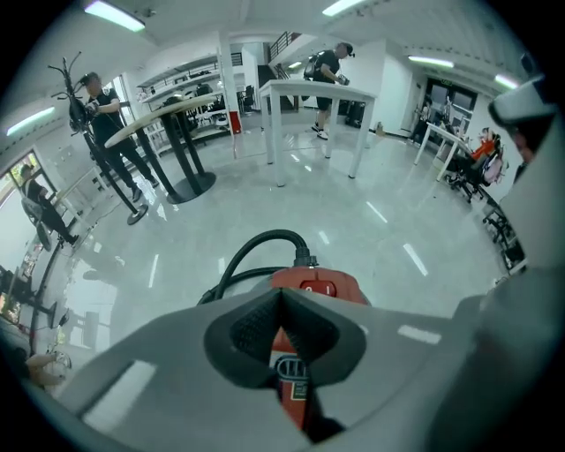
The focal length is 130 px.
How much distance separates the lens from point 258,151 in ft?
5.102

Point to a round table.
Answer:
(171,110)

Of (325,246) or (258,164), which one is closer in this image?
(325,246)

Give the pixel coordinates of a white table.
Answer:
(312, 88)

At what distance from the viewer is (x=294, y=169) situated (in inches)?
47.08

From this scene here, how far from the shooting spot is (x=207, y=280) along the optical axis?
0.561 meters

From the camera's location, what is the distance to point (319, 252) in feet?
2.112

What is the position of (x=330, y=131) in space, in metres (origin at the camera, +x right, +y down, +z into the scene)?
(0.497, -0.977, 1.153)

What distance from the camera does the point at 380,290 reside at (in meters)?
0.497

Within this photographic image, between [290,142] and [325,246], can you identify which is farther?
[290,142]

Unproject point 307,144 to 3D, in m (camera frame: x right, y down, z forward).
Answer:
(0.361, -1.169, 1.685)

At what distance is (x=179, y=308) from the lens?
46.7cm

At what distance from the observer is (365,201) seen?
0.880m

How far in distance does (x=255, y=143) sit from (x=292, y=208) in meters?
1.567

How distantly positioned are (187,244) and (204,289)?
31.1cm

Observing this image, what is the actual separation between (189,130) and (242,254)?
2573mm

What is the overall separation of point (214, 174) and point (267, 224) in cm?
91.1

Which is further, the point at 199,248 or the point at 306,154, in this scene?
the point at 306,154

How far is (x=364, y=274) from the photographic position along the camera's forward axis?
0.554m
